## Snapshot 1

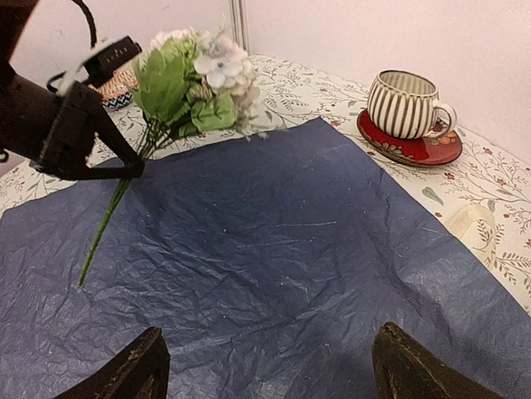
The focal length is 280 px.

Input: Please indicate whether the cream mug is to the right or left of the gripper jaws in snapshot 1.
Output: right
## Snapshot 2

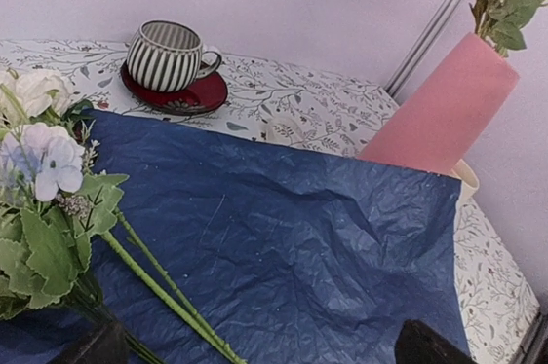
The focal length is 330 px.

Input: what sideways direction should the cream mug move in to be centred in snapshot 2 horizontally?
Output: right
